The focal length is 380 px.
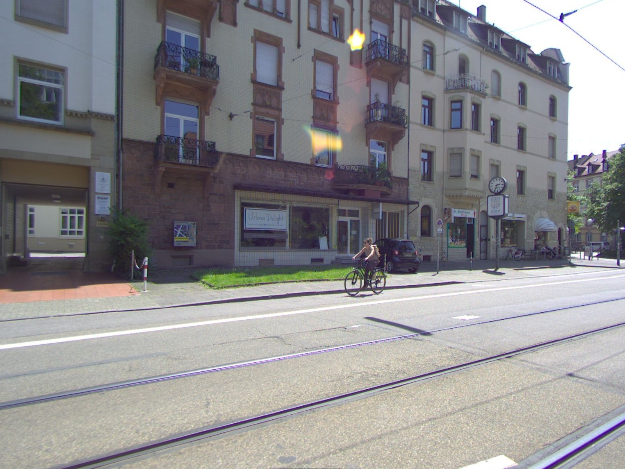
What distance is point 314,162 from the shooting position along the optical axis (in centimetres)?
2069

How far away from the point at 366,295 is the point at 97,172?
1119 centimetres

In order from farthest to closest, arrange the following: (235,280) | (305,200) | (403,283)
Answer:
(305,200)
(403,283)
(235,280)

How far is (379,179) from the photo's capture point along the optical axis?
2203 cm

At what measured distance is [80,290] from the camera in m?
9.94

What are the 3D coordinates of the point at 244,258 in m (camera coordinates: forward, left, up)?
(18.17, 3.21, -1.07)

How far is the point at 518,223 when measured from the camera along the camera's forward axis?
3218cm

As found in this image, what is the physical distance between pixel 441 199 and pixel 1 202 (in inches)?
922

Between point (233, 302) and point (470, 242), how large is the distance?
75.7 feet

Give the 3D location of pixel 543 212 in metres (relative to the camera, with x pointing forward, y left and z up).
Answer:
(34.07, -20.45, 1.86)

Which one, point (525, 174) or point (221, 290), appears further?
point (525, 174)

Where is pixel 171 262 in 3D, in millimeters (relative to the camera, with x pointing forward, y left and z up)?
(16484, 6048, -1179)

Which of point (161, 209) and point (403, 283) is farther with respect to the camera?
point (161, 209)

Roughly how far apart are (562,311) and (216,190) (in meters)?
13.8

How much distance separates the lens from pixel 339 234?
81.5ft

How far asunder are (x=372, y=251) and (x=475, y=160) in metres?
18.4

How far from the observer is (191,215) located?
1677 cm

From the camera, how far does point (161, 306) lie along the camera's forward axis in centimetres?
873

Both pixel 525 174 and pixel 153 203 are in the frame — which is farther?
pixel 525 174

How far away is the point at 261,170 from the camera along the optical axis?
61.5 ft

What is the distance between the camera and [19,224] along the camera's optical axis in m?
23.4

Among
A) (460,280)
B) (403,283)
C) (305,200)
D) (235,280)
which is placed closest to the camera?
(235,280)

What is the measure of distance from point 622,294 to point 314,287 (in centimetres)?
901
